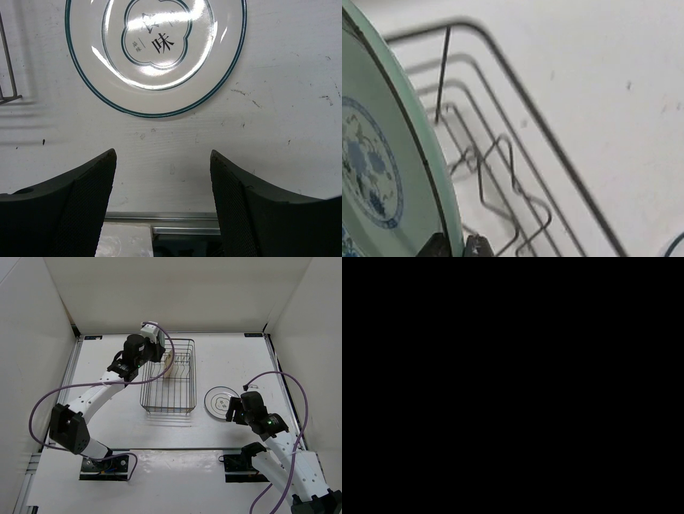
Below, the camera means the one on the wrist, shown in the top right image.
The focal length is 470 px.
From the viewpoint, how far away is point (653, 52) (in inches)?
23.76

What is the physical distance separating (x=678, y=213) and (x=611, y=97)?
147 mm

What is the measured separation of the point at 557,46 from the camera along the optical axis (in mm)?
567

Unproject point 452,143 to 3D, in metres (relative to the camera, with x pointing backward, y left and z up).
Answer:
(-0.467, 0.060, -0.015)

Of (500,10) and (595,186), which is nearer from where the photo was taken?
(595,186)

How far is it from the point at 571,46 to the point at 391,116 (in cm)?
43.8

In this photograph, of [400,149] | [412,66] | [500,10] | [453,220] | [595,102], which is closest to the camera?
[453,220]

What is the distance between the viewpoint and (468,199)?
1.442 ft

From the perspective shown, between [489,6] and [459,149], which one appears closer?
[459,149]

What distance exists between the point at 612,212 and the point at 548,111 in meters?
0.125

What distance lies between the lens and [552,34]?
1.889 ft

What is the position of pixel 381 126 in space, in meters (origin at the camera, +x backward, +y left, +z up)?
(-0.165, 0.046, 0.001)

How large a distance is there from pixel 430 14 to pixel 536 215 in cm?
25.7

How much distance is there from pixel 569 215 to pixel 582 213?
14 mm

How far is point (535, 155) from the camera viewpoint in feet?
1.589

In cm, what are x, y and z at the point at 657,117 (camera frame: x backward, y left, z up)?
(-55.1, -16.1, 1.1)

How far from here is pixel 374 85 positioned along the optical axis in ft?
0.518

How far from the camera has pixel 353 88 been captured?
0.167m

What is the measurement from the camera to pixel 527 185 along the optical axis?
464 mm

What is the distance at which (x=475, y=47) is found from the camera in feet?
1.757

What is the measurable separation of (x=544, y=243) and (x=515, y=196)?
5.3cm

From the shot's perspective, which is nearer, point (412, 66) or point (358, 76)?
point (358, 76)

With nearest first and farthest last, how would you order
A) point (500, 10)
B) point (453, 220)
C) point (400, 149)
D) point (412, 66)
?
point (453, 220)
point (400, 149)
point (412, 66)
point (500, 10)
